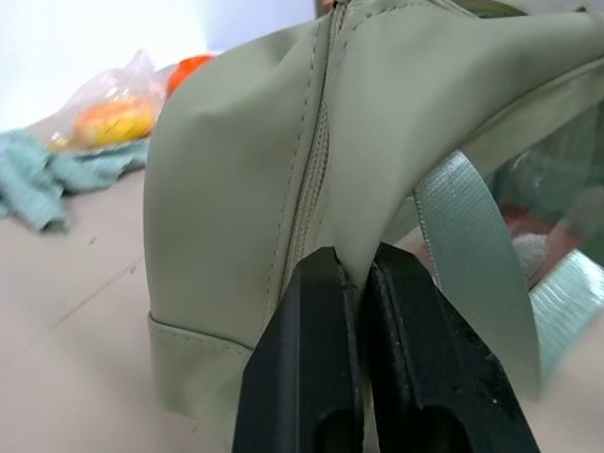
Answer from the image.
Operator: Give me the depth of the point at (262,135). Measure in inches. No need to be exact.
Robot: Somewhere near 5 in.
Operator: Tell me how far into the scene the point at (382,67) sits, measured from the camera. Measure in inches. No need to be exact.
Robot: Roughly 4 in from the viewpoint.
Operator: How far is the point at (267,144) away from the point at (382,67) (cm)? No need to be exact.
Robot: roughly 4 cm
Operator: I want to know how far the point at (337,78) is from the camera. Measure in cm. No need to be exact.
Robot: I'd say 11 cm.
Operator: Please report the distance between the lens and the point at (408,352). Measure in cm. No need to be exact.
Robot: Around 6 cm.
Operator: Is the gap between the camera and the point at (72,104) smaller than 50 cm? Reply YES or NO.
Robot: NO.
